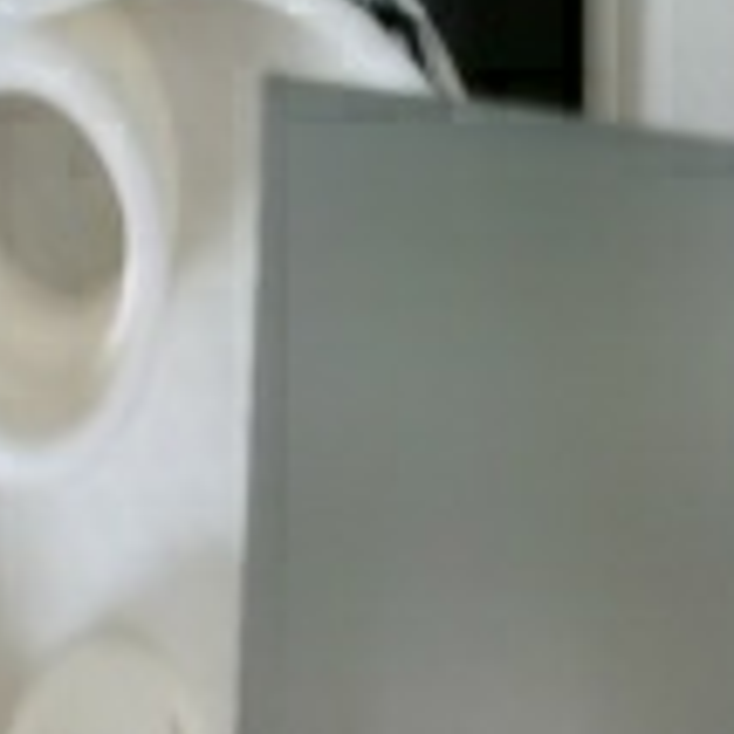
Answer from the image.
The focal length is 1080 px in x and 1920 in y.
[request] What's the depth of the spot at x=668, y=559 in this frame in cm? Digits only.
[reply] 7.7
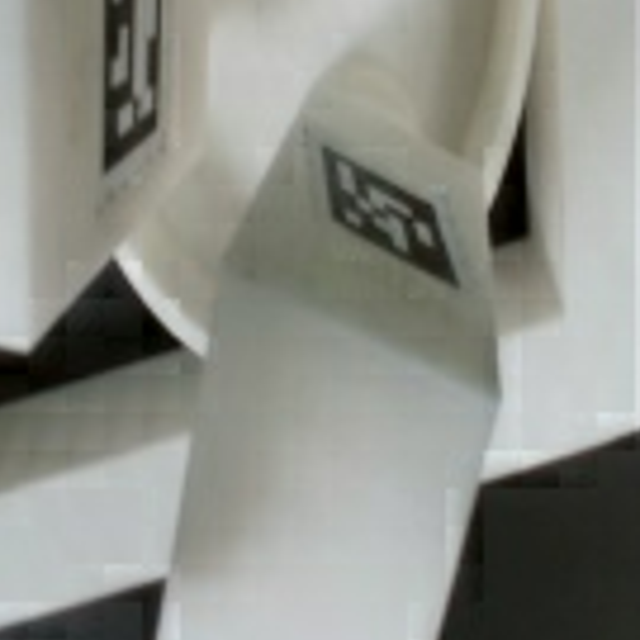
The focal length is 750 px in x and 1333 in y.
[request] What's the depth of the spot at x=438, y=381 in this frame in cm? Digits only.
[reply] 9.1
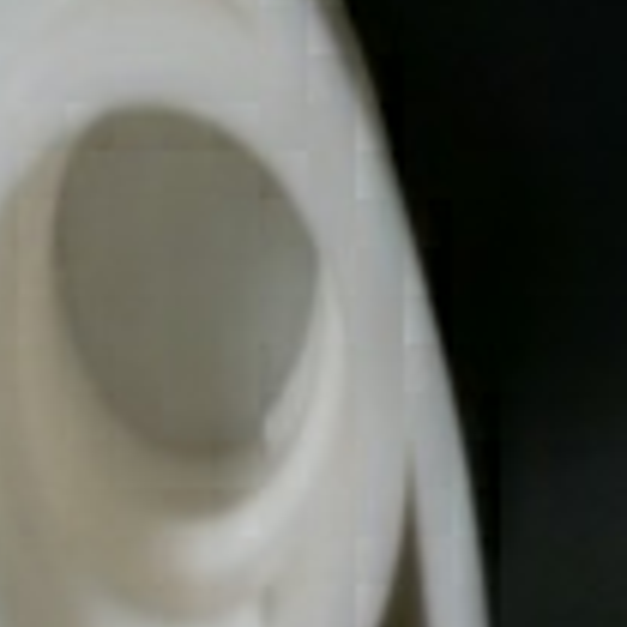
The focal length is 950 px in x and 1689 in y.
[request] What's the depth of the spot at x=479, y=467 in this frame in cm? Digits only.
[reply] 9.6
